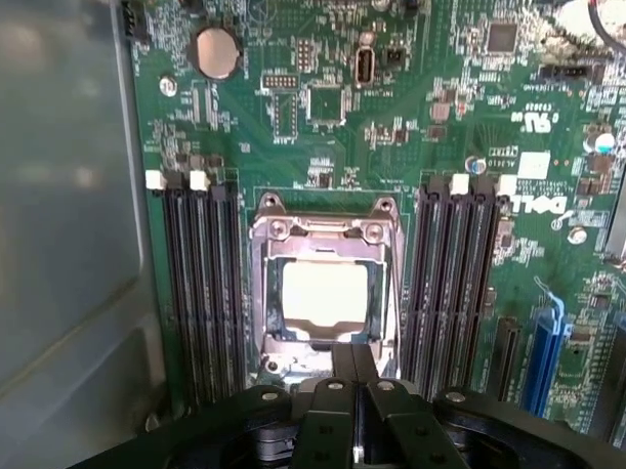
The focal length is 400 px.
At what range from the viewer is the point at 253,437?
95 millimetres

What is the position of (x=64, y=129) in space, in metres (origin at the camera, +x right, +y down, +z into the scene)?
(-0.090, -0.038, 0.145)

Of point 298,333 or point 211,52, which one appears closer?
point 211,52

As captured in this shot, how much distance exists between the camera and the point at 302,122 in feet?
0.61

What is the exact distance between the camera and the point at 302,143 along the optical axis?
0.19m

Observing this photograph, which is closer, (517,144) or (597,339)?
(517,144)

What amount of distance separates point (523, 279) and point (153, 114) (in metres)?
0.20

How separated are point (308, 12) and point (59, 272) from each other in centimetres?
14.3

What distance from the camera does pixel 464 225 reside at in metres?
0.19

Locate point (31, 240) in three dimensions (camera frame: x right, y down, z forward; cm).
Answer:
(-9.2, 0.2, 13.1)

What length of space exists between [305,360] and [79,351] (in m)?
0.11

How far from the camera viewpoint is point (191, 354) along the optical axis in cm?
22.6

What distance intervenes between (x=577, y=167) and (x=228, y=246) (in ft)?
0.55

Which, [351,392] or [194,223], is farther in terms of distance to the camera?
[194,223]

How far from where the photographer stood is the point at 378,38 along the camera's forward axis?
6.78 inches

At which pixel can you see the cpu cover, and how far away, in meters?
(324, 229), 0.194 meters

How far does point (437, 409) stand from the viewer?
0.327 feet

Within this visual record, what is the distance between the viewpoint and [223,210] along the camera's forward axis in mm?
197
